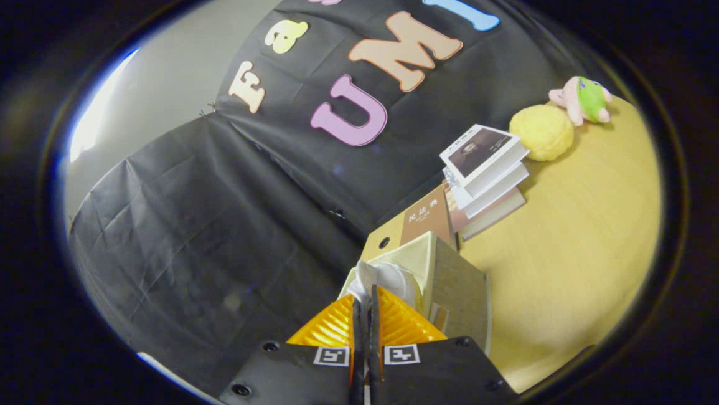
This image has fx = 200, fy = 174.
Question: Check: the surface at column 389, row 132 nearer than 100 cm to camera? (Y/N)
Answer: Y

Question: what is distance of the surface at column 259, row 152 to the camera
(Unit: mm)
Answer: 1031

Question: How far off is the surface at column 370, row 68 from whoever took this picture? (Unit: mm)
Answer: 670

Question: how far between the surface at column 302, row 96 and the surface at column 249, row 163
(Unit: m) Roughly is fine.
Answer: 0.50

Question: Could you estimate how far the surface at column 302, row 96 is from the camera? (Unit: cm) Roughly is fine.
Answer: 84

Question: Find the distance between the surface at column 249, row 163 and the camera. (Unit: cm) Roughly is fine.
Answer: 100

